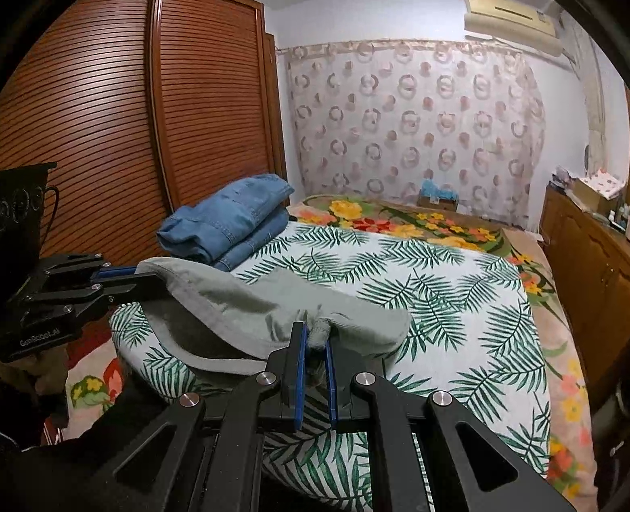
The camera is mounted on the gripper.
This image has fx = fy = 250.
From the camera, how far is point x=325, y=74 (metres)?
1.81 m
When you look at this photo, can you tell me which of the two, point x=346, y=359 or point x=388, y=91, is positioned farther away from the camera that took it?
Point x=388, y=91
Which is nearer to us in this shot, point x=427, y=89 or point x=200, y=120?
Point x=200, y=120
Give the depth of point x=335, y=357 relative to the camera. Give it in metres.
0.09 m
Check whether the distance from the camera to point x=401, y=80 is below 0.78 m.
Nope
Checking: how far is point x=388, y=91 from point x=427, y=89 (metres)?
0.32 m
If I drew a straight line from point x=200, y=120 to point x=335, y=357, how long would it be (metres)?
1.10 m
